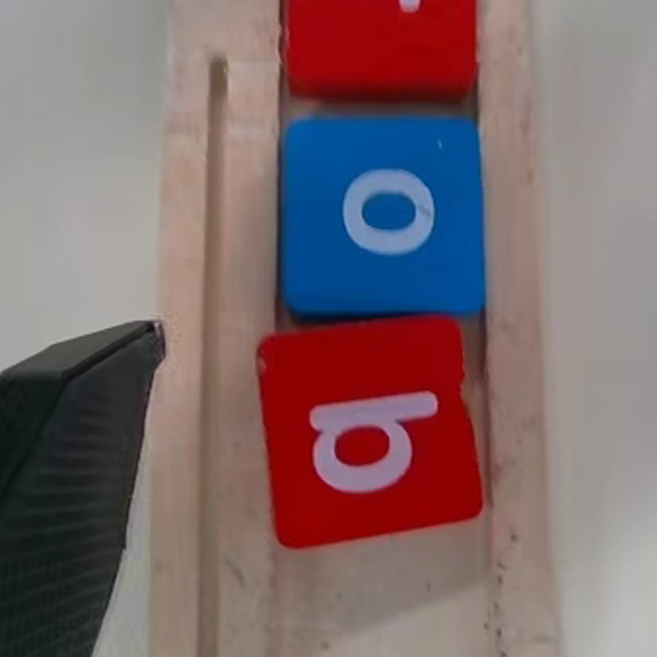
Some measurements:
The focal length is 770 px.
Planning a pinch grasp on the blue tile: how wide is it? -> 1.2 in.
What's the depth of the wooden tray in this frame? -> 4.7 in.
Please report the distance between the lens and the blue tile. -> 4.6 in.
